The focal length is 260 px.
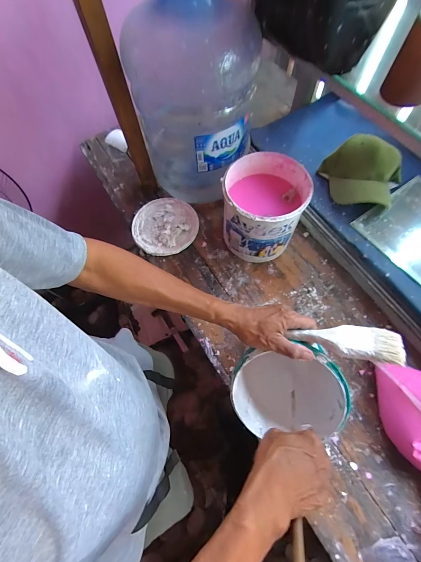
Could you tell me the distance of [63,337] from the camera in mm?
253

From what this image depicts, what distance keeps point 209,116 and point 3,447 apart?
559 mm

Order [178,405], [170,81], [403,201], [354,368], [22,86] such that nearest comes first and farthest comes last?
[170,81] < [354,368] < [403,201] < [22,86] < [178,405]

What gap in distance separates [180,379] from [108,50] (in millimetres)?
1223

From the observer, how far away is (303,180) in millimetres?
570

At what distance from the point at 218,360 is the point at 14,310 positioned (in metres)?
0.442

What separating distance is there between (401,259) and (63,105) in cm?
141.8

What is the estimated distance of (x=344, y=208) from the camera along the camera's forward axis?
693 mm

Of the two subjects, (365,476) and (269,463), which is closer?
(269,463)

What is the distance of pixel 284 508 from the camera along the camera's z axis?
25.6cm

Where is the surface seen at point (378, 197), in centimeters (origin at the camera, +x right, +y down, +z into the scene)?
(40.9, -20.3, 63.5)

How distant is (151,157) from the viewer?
653 millimetres

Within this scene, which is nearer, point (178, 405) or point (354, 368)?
point (354, 368)

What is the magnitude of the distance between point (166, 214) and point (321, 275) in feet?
1.484

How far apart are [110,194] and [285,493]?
807 mm

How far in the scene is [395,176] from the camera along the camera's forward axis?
2.339ft

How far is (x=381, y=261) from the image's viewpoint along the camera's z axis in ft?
1.991

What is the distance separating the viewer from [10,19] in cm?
62.2

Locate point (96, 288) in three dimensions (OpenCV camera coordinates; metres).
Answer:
(-0.155, 0.010, 0.353)

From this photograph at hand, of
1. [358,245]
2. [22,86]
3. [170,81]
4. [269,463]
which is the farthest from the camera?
[22,86]

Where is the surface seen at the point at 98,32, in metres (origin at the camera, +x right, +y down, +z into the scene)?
(-0.177, -0.395, 0.410)

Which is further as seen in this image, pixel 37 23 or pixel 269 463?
pixel 37 23

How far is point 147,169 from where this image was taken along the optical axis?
70.3 cm
